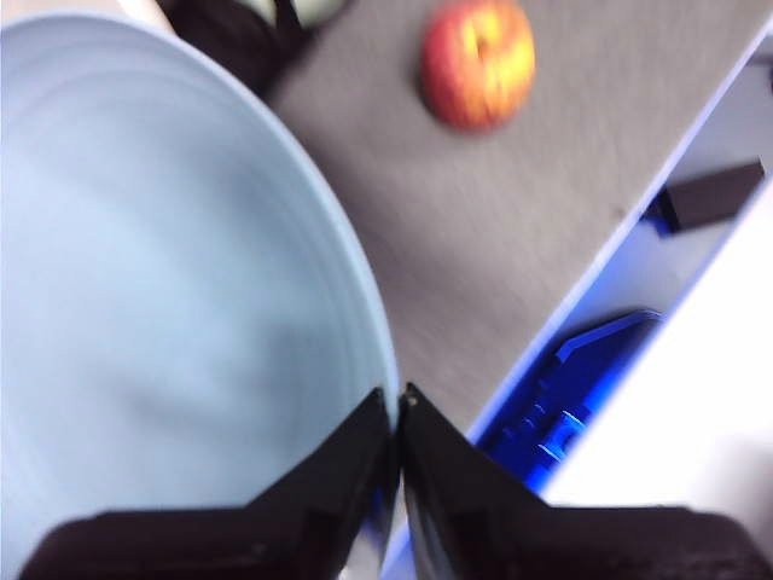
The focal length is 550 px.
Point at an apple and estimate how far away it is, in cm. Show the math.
Position in the image: (478, 42)
Edges: (422, 65), (534, 65)
Span in the image = 534 - 422 = 112 px
Real span ≈ 6.5 cm
Distance = focal length · real span / span in the image = 550 · 6.5 / 112 = 31.9 cm
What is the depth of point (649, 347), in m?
0.344
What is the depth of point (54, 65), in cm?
14.9
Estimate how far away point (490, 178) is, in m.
0.353
